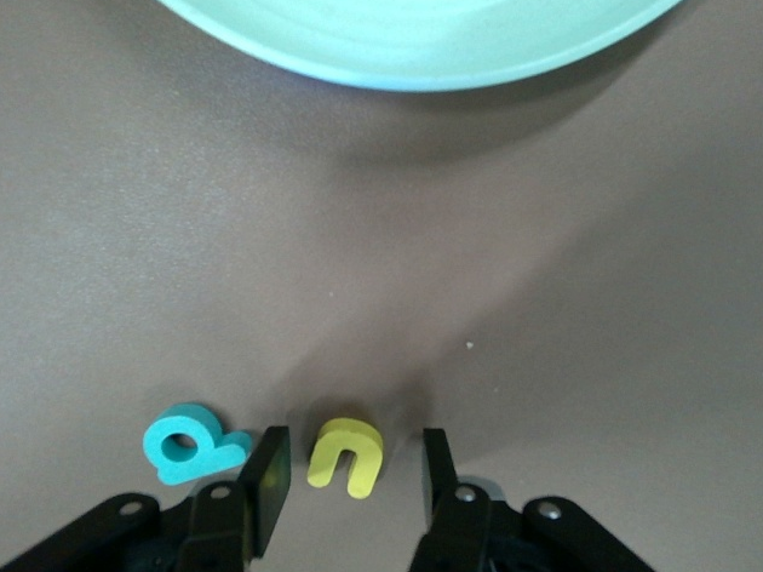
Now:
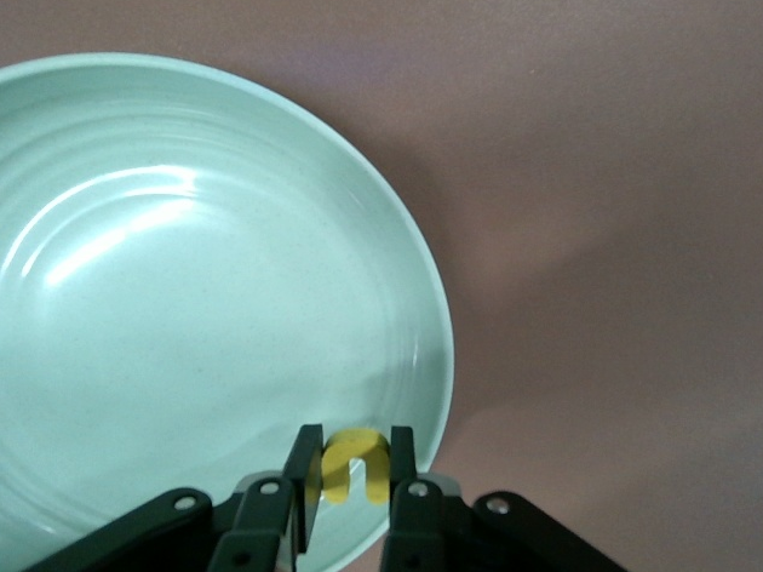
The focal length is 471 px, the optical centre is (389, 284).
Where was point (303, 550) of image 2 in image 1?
on the gripper
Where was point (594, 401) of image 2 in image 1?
out of view
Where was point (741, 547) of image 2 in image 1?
out of view
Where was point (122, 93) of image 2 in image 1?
out of view
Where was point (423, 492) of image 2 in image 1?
on the gripper
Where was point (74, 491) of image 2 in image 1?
out of view
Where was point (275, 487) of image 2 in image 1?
on the gripper
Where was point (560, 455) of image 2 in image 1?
out of view
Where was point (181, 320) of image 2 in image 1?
out of view
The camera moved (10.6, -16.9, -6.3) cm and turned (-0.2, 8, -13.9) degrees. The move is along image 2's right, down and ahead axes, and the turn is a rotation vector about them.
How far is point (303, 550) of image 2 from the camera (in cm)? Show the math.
In image 1: it moves with the camera, so can't triangulate
Depth ≈ 12.6 cm
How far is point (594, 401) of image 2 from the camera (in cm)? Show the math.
In image 1: out of view, so can't triangulate
Depth ≈ 19.6 cm
